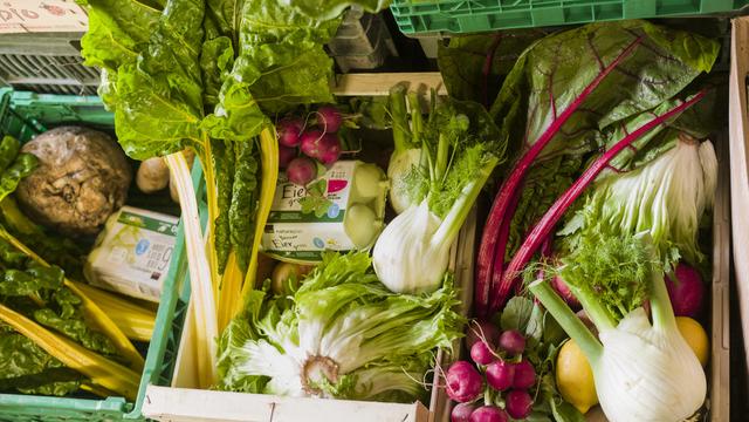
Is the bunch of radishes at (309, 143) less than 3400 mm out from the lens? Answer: yes
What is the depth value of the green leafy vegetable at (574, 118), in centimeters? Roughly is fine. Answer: Along the camera's viewing axis, the green leafy vegetable at (574, 118) is 129 cm out.
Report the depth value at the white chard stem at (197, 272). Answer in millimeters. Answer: The distance from the camera to the white chard stem at (197, 272) is 1371 mm.
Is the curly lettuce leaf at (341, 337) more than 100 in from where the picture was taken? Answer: no
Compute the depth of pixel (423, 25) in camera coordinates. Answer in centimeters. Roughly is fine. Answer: Relative to the camera, pixel (423, 25) sits at a depth of 121 cm.
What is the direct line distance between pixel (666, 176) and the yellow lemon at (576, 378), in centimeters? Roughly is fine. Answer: A straight line from pixel (666, 176) to the yellow lemon at (576, 378) would be 23 cm long.
